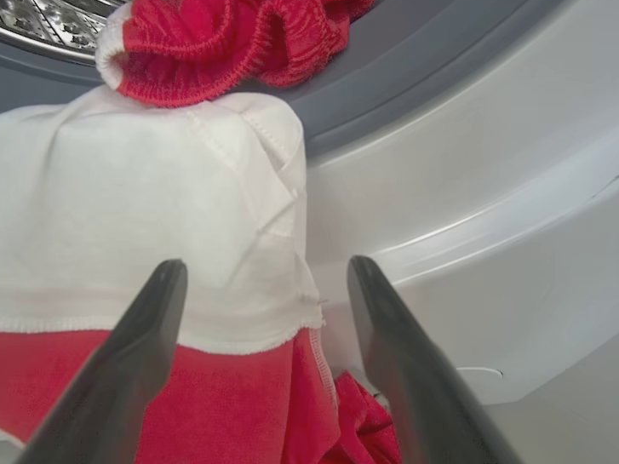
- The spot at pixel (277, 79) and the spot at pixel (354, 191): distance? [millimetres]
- 61 mm.
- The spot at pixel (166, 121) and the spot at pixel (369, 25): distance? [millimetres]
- 76 mm.
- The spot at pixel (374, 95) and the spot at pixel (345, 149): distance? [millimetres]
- 26 mm.
